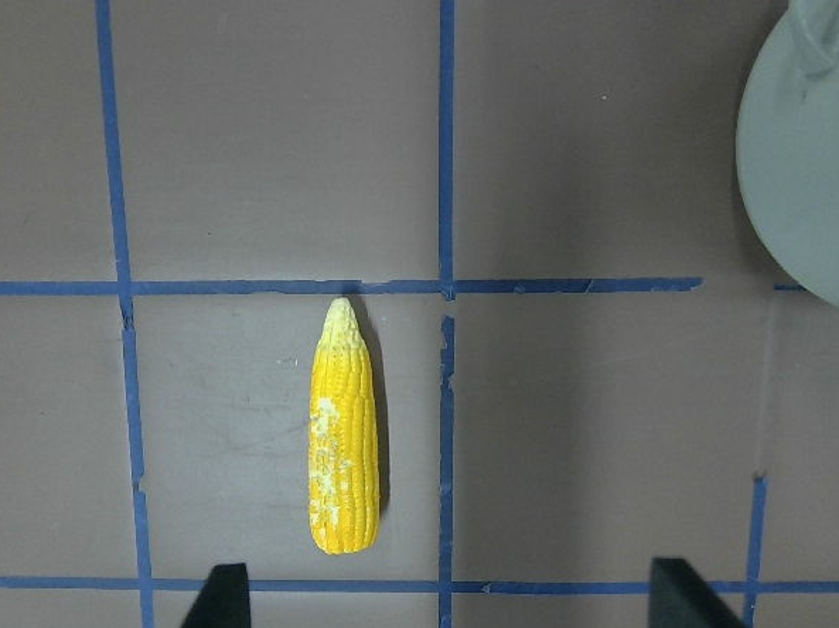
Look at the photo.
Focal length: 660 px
Input: What is the depth value of the corn, in mm?
Output: 455mm
Input: Determine if the corn is positioned left of the end effector.
Output: yes
